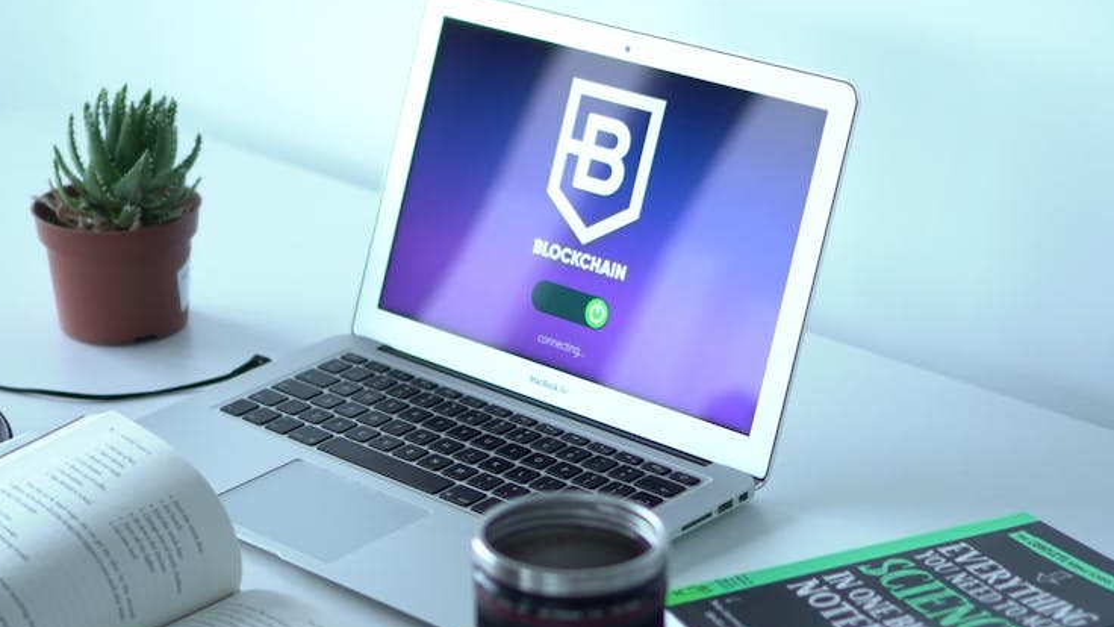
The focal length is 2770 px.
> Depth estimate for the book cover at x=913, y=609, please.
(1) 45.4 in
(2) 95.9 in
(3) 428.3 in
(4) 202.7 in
(1)
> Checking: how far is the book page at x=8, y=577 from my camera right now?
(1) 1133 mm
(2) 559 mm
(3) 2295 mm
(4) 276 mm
(1)
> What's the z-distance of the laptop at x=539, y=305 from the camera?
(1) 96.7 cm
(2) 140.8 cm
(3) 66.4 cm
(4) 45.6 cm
(2)
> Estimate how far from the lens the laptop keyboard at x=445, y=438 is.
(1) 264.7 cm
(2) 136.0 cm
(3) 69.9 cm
(2)
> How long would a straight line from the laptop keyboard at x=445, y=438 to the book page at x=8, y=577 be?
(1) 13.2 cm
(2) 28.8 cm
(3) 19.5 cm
(2)
